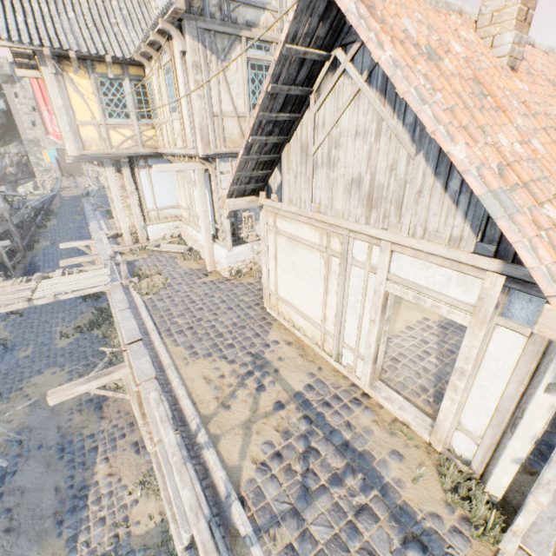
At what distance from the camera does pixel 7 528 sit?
6152mm

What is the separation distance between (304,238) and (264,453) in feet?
12.6

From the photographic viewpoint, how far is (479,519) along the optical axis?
10.9ft

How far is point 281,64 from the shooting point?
370 centimetres

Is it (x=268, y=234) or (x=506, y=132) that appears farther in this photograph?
(x=268, y=234)

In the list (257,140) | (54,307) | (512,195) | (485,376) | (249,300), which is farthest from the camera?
(54,307)

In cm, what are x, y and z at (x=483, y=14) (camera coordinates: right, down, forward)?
(291, -373, 394)

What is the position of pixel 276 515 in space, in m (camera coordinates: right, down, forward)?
(-0.02, 3.03, 3.54)

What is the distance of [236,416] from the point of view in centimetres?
484

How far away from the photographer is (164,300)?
28.0ft

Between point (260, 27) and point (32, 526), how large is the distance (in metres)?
13.6

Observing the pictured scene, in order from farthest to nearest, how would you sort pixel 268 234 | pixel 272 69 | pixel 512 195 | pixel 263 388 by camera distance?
pixel 268 234 > pixel 263 388 > pixel 272 69 > pixel 512 195

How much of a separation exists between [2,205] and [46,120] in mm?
32797

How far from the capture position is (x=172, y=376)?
18.5 feet

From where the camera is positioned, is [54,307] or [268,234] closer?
[268,234]

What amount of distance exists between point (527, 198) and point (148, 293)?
903 cm

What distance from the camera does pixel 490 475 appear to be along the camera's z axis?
3520mm

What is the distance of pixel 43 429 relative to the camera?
830 cm

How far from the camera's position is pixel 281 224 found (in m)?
6.25

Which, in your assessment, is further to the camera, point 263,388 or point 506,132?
point 263,388

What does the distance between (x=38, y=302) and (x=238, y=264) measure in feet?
20.2

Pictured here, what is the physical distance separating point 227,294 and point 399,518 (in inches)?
260

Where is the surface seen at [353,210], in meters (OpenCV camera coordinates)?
(1.17, -1.05, 4.32)
